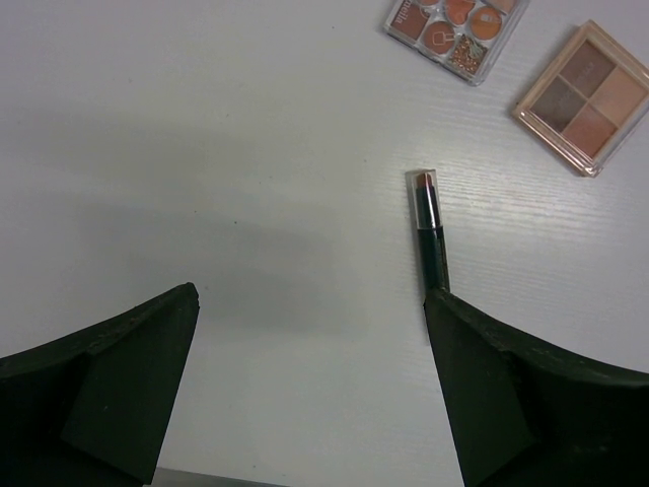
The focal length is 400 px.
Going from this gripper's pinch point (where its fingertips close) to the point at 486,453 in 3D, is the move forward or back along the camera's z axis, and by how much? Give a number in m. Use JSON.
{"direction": "back", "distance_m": 0.057}

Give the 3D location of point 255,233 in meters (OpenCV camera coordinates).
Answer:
(-0.049, -0.007, 0.267)

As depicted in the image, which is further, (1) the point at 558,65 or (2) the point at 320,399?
(2) the point at 320,399

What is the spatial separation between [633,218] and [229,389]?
0.984 feet

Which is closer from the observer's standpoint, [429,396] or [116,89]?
[116,89]

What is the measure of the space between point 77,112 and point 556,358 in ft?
0.966

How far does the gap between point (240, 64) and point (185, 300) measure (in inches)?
6.87

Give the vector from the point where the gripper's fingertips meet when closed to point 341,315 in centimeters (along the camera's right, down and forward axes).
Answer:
(1.6, 3.0, 12.5)

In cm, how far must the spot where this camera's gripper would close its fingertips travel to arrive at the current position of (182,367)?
5.1

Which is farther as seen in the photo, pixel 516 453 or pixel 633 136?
pixel 633 136

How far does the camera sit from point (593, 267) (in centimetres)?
26.6

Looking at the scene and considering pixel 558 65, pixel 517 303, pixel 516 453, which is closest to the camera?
pixel 516 453

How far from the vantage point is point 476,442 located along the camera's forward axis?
0.099 m

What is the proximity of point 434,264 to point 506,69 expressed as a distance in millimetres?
131

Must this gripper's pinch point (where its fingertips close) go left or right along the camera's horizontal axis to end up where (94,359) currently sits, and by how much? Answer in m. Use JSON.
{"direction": "left", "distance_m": 0.044}

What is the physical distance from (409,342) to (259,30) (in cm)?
22.7

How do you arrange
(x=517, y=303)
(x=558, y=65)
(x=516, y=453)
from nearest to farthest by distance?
(x=516, y=453), (x=558, y=65), (x=517, y=303)

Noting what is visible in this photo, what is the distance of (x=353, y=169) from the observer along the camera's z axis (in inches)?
10.20

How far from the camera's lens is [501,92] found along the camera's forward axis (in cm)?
25.0

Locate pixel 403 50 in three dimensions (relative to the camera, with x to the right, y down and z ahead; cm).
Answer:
(4.7, -12.1, 24.8)

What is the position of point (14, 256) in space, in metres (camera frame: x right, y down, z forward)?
(-0.216, 0.008, 0.271)

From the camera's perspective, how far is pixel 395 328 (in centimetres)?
27.5

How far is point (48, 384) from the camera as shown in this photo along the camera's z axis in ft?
0.235

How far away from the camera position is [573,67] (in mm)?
243

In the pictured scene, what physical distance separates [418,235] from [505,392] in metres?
0.184

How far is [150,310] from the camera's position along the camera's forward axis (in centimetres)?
11.4

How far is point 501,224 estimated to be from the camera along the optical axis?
0.263 metres
